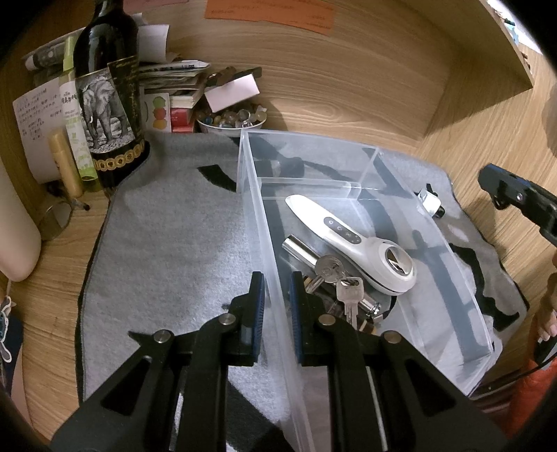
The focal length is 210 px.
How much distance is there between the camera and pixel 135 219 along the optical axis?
0.596ft

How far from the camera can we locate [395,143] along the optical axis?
0.434m

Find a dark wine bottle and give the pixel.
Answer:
(110, 104)

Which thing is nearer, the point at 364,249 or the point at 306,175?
the point at 364,249

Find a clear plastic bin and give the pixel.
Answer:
(358, 187)

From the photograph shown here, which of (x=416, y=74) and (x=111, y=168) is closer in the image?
(x=111, y=168)

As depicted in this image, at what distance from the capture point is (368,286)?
0.583 ft

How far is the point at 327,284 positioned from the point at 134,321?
15.5 cm

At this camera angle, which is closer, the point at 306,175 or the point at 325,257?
the point at 325,257

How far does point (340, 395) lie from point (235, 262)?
0.147m

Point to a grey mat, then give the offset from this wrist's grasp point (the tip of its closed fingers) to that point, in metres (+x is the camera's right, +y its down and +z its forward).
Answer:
[166, 222], offset (-0.109, -0.038, 0.059)

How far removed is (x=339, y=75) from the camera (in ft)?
1.008

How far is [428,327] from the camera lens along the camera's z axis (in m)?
0.156

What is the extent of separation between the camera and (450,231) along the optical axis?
276 millimetres

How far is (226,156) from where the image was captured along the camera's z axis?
0.262 m

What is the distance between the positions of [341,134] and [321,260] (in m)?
0.336

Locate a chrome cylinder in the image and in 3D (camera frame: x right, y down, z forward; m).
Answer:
[300, 249], at (0.019, 0.021, 0.179)

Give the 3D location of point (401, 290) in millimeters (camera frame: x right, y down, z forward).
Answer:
(107, 57, 158)

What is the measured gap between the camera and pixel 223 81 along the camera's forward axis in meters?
0.226

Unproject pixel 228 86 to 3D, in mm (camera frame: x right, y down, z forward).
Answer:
(-66, -187, 240)

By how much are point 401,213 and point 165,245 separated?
0.229m
